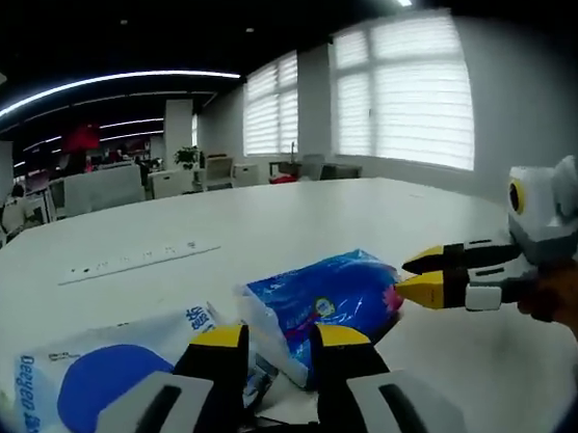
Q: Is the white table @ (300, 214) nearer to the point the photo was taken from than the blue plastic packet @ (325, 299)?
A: no
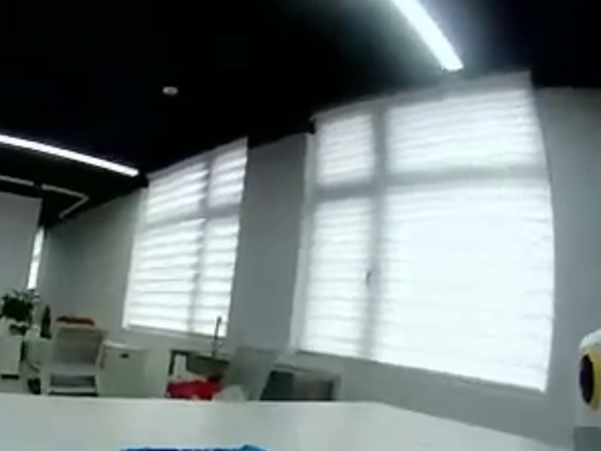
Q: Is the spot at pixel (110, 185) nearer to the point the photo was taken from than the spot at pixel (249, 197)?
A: no
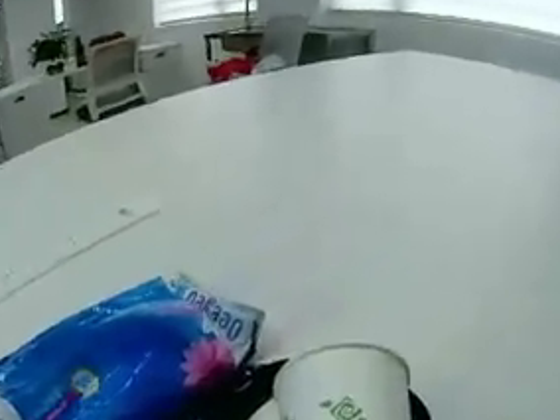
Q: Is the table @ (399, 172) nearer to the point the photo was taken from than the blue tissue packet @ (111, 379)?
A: no
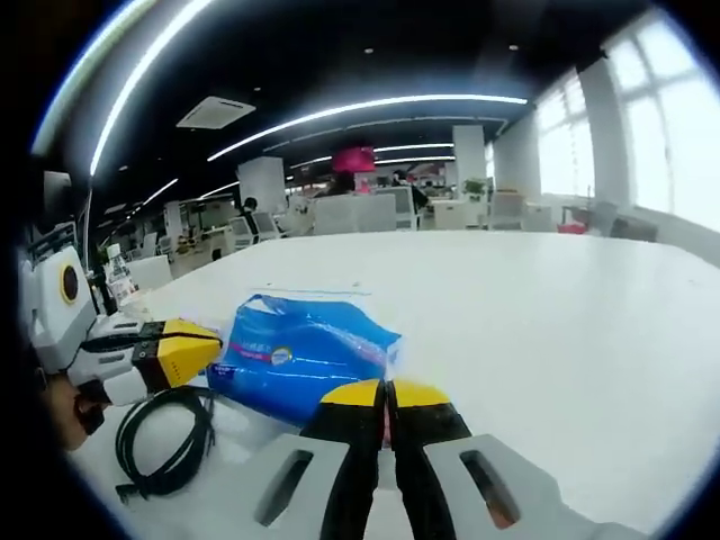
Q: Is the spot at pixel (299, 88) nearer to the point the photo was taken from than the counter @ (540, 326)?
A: no
